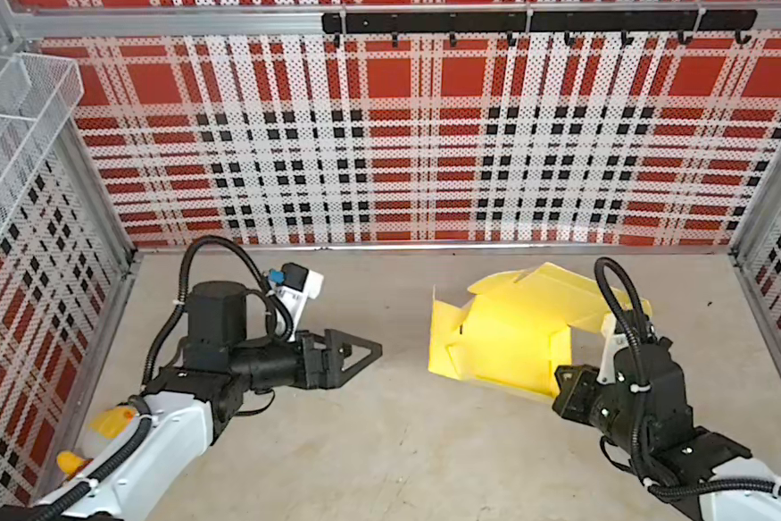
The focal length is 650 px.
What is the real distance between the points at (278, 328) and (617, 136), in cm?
69.3
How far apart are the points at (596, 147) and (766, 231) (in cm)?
36.3
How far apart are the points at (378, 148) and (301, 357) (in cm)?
50.9
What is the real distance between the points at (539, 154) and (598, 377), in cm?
50.9
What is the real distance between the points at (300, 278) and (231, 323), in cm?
11.2
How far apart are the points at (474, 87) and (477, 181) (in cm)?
19.5
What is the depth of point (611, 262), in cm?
71.1
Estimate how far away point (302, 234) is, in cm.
128.0
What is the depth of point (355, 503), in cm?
92.1
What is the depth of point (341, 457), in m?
0.964
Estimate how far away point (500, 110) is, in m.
1.065
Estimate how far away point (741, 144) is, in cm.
110.0
